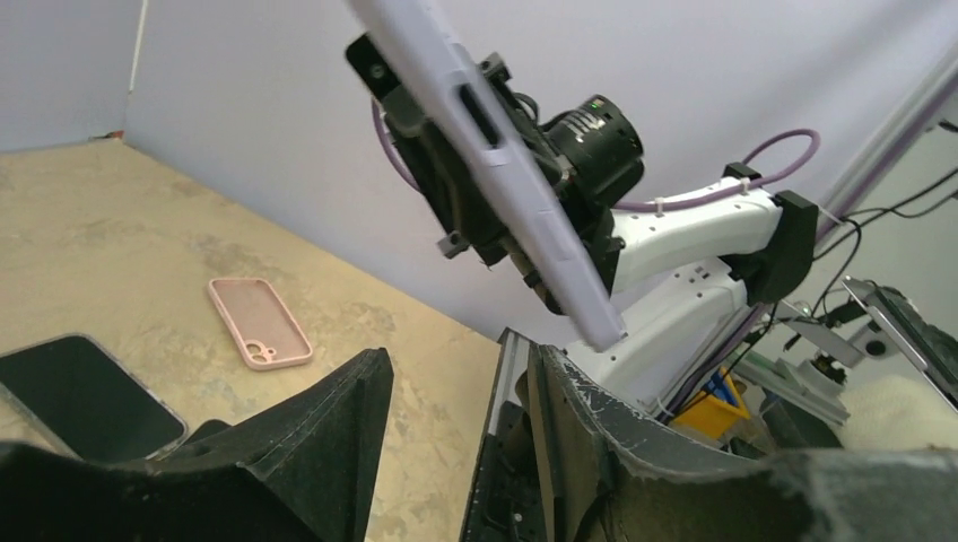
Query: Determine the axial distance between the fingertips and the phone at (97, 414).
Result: 4 inches.
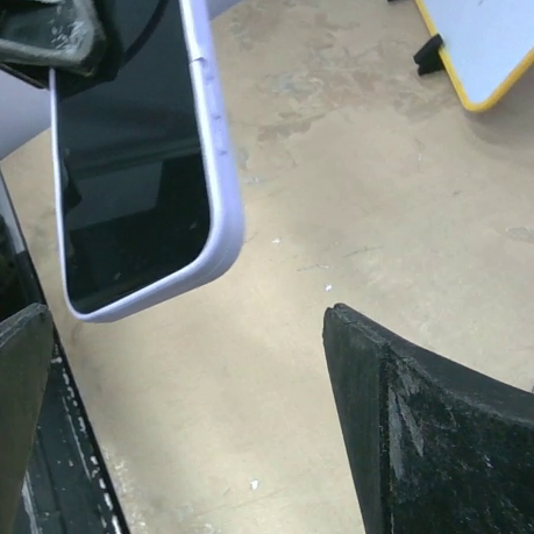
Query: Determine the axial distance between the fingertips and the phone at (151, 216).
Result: 1 inch.
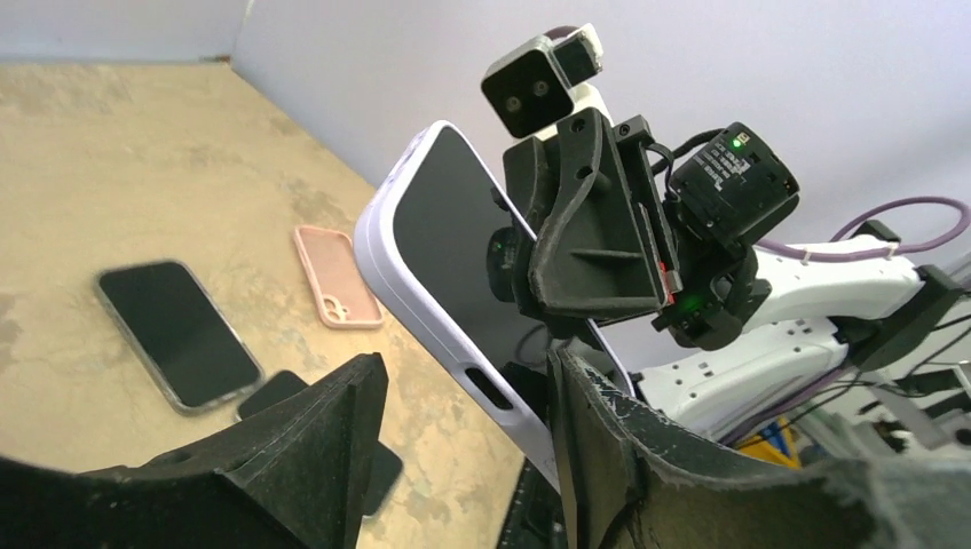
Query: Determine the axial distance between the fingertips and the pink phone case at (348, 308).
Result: 11 inches.
